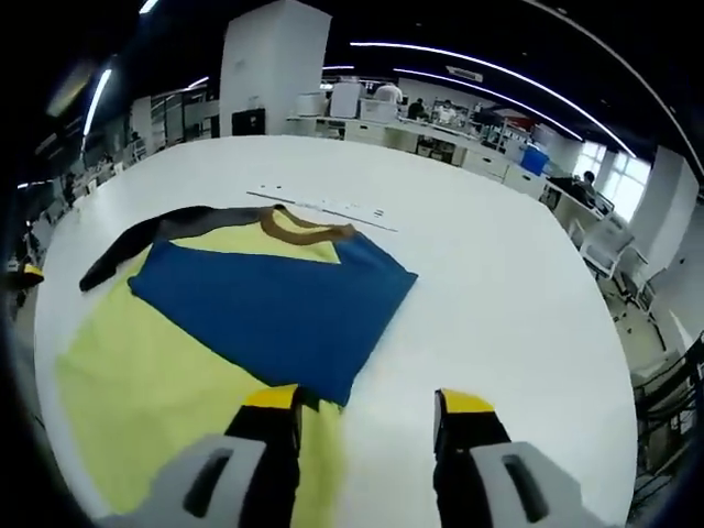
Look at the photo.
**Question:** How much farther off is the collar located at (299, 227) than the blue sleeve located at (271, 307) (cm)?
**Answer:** 10.1 cm, approximately.

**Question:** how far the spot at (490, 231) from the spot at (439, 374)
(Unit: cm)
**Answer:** Roughly 30.9 cm in a straight line.

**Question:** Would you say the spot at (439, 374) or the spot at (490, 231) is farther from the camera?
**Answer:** The spot at (490, 231) lies farther out.

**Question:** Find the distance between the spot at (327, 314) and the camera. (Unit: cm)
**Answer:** About 19.1 cm from the camera.

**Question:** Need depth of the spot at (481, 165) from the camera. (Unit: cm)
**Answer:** Depth: 165.6 cm.

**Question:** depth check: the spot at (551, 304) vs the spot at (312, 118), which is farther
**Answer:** The spot at (312, 118) is the farther one.

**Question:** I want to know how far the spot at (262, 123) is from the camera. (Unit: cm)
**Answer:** It's 194.7 cm away.

